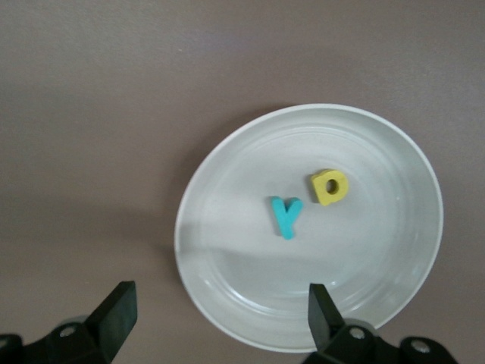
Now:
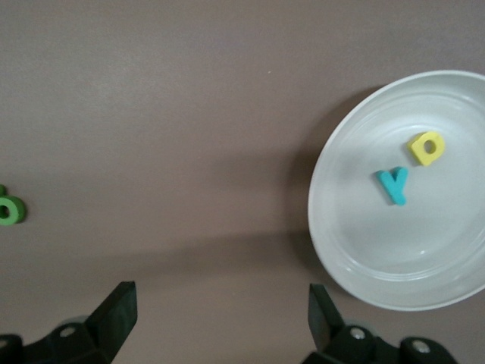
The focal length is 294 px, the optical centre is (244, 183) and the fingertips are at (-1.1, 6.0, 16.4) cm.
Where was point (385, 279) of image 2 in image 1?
[254, 310]
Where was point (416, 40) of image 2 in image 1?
[350, 69]
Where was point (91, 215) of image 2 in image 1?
out of view
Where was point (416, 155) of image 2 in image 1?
[316, 191]
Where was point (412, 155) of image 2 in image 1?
[313, 189]
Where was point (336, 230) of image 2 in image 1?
[214, 246]
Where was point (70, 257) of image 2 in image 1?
out of view
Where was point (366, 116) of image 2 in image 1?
[275, 133]
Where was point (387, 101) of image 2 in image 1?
[301, 124]
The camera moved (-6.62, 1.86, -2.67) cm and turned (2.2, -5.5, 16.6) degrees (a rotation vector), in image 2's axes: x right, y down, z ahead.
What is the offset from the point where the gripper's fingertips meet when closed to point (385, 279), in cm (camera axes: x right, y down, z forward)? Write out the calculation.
Same point in image 1: (254, 310)
Lens distortion: small
Corrected for the turn = (254, 310) rotated by (-2.2, 5.5, -16.6) degrees = (321, 313)
Shift in x = 321 - 385 = -64 px
Pixels from centre = 321 - 244 = 77 px
Depth = (focal length · move right - pixels from centre · move ahead) / shift = (294 · (-6.62) - 77 · (-2.67)) / (-64) = (-1946.28 - (-205.59)) / (-64) = -1740.69 / (-64) = 27.2 cm
Right of the camera ≈ 13.2 cm
Down from the camera ≈ 9.0 cm
Offset = (right, down, depth) - fingertips = (13.2, 9.0, 27.2) - (-1.1, 6.0, 16.4) = (14.3, 3.0, 10.8) cm
Between the fingers? no
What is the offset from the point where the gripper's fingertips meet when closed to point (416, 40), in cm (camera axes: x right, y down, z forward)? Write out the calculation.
Same point in image 1: (350, 69)
Lens distortion: small
Corrected for the turn = (350, 69) rotated by (-2.2, 5.5, -16.6) degrees = (344, 48)
Shift in x = 344 - 416 = -72 px
Pixels from centre = 344 - 244 = 100 px
Depth = (focal length · move right - pixels from centre · move ahead) / shift = (294 · (-6.62) - 100 · (-2.67)) / (-72) = (-1946.28 - (-267)) / (-72) = -1679.28 / (-72) = 23.3 cm
Right of the camera ≈ 13.8 cm
Down from the camera ≈ -11.4 cm
Offset = (right, down, depth) - fingertips = (13.8, -11.4, 23.3) - (-1.1, 6.0, 16.4) = (14.9, -17.4, 6.9) cm
Between the fingers? no
